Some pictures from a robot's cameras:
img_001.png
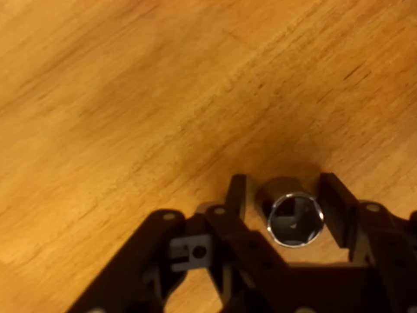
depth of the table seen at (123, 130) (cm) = 15
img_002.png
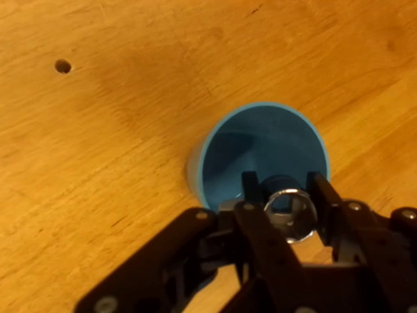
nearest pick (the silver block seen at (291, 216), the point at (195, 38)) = silver block seen at (291, 216)
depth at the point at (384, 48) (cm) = 28
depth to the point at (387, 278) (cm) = 8
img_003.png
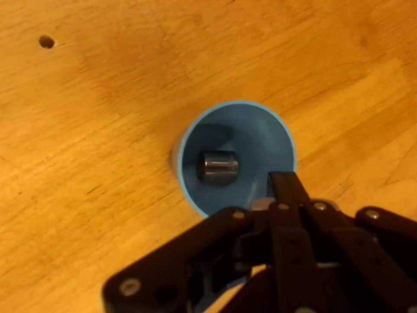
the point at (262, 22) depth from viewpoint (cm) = 27
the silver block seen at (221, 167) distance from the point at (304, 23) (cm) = 16
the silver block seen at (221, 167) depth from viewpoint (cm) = 23
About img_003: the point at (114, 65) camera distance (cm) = 24
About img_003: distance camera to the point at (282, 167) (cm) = 21
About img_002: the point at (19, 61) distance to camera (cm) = 21
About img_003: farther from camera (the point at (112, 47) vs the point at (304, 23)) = point at (304, 23)
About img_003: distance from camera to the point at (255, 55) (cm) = 27
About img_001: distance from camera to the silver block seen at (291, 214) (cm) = 15
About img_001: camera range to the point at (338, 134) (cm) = 16
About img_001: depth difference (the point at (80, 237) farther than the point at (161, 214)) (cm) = 4
